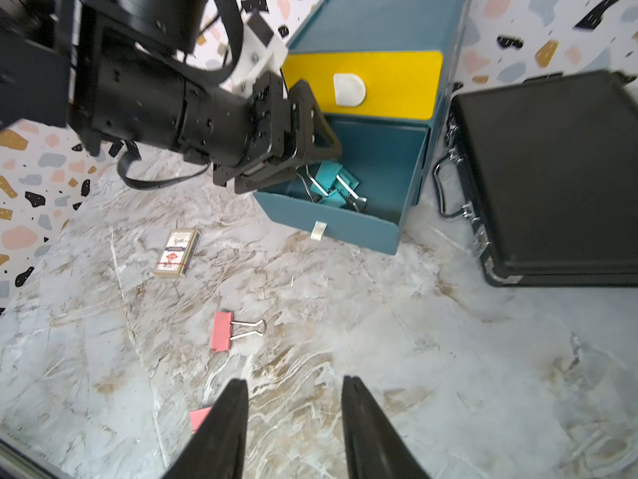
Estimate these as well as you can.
how long the small printed card box located at (176,252) in real life
Measure in meters.
=> Approximately 0.091 m
Okay, the small printed card box located at (176,252) versus the flat black case located at (574,173): which one's closer to the camera?
=> The flat black case
